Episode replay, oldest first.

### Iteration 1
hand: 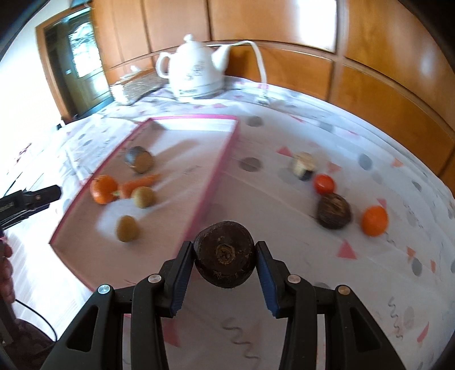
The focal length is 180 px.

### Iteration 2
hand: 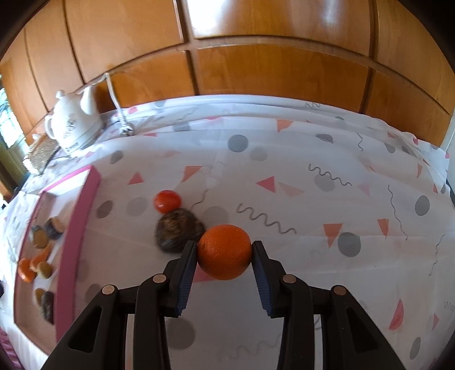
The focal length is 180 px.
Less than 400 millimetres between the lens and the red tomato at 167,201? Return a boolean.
True
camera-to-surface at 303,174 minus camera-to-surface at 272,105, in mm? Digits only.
-95
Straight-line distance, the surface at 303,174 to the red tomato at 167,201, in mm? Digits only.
170
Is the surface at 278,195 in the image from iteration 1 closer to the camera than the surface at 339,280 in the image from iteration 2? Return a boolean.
False
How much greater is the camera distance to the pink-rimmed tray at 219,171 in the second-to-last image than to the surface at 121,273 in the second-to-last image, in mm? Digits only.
59
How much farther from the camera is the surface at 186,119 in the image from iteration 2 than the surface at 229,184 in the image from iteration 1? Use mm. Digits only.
101
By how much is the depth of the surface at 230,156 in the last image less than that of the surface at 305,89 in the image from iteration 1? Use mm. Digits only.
104
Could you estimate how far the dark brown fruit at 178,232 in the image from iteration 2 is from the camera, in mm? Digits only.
150
